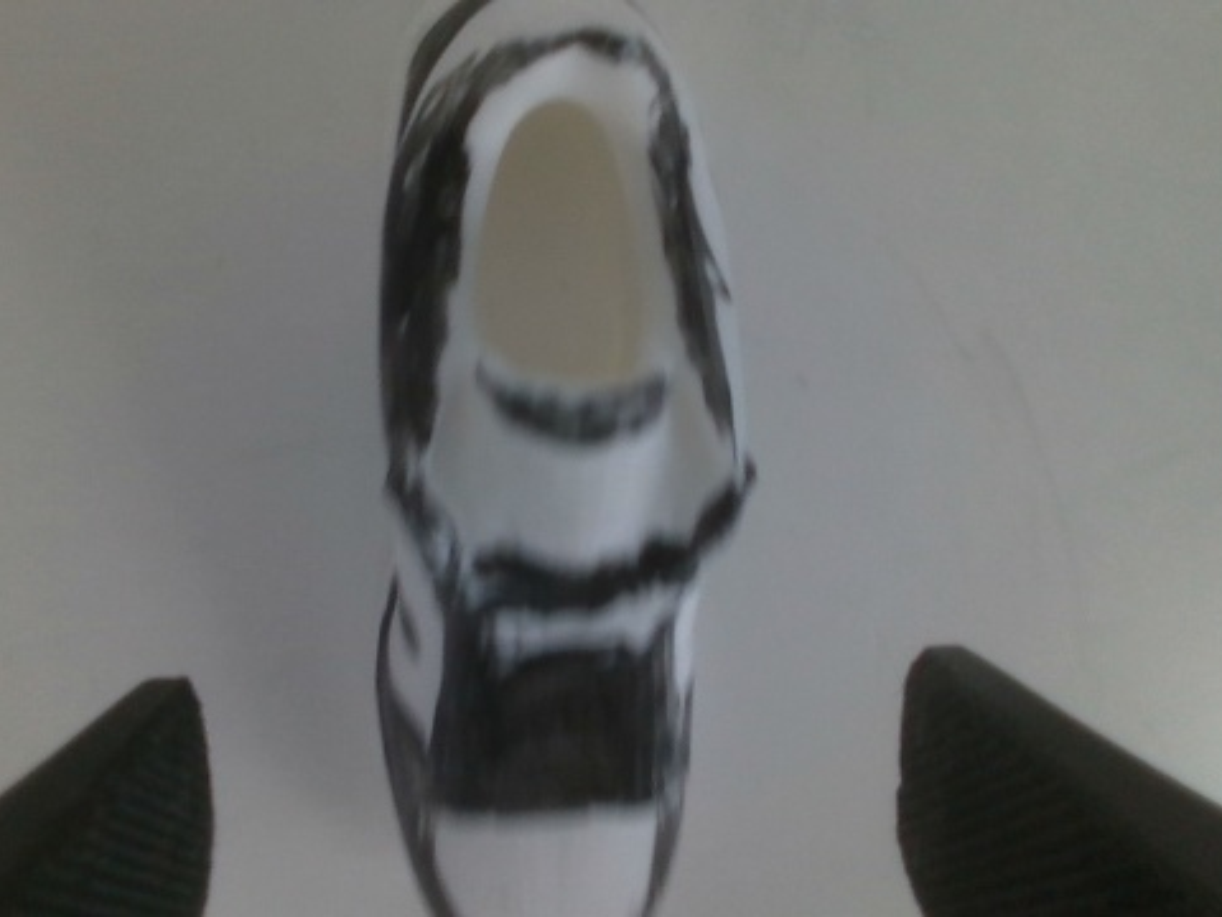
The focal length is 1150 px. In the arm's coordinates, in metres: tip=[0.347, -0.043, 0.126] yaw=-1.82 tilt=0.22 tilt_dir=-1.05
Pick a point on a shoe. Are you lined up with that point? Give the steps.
Shoe: pixel (553, 510)
Where the gripper would land: (503, 611)
Offset right in the picture ≈ 0.008 m
Offset up in the picture ≈ 0.014 m
Picture right, in the arm's axes = (cos(yaw), sin(yaw)) = (cos(-1.82), sin(-1.82)) = (-0.247, -0.969)
Picture up, in the arm's axes = (-sin(yaw), cos(yaw)) = (0.969, -0.247)
Move = offset right × picture right + offset up × picture up = 0.008 × (-0.247, -0.969) + 0.014 × (0.969, -0.247) = (0.012, -0.011) m
New position = tip + move = (0.347, -0.043) + (0.012, -0.011) = (0.359, -0.054) m
Distance to move = √(0.012² + (-0.011)²) = 0.016 m
Lined up (within 0.02 m)? 0.016 < 0.02, so yes
